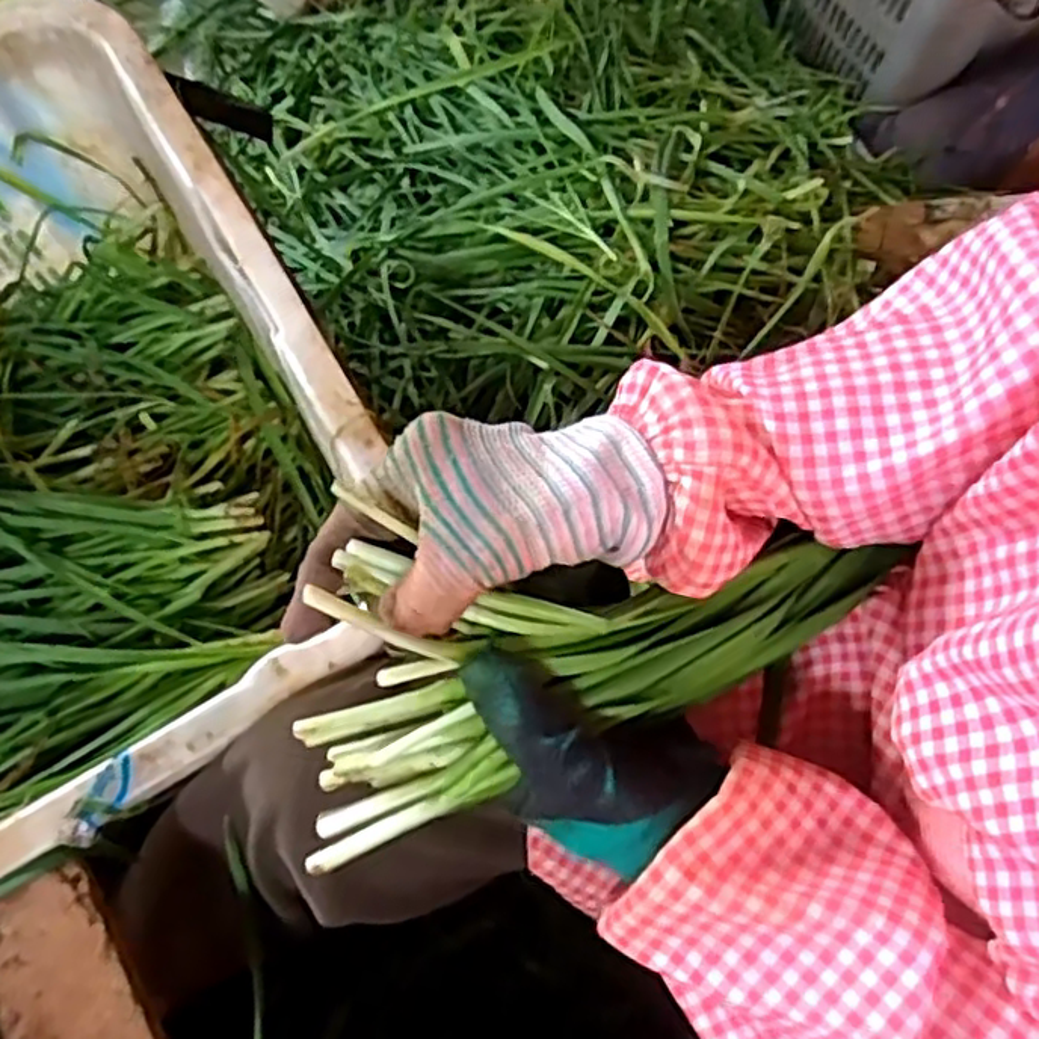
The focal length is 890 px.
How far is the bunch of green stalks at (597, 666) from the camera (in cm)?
36.3
